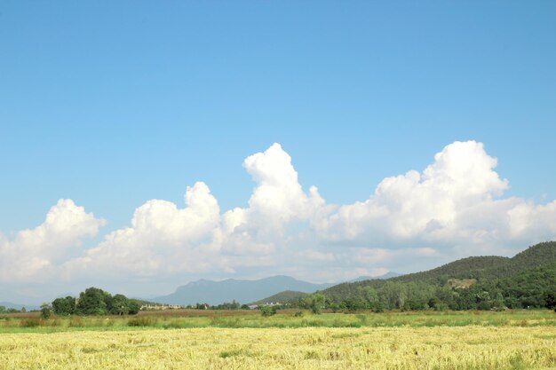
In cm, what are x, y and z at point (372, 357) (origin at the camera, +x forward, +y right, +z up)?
(2386, 388, -706)

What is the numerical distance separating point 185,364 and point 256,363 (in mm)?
2783

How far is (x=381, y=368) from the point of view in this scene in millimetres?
20422

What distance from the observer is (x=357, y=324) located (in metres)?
57.5

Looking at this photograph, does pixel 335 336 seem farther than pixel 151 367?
Yes

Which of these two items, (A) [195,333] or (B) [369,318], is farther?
(B) [369,318]

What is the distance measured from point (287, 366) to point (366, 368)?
2.91 m

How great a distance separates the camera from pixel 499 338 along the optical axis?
107ft

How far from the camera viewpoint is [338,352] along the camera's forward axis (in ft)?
85.7

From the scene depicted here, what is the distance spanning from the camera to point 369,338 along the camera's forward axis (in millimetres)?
34219

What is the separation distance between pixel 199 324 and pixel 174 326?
3.46m

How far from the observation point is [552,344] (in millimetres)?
27156

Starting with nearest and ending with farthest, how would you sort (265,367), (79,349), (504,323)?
(265,367) → (79,349) → (504,323)

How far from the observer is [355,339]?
33.6 meters

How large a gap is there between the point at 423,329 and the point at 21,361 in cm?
2890

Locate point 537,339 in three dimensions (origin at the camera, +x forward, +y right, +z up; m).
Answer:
(31.66, 14.13, -8.41)

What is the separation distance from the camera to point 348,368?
20.8 meters

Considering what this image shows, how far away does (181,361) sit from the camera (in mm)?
23797

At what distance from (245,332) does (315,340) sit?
1054 centimetres

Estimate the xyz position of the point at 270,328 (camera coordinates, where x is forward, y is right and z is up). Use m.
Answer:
(50.69, -0.66, -12.53)

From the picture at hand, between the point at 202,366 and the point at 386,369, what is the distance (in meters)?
6.83

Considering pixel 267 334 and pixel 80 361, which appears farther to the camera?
pixel 267 334

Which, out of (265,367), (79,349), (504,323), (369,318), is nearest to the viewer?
(265,367)
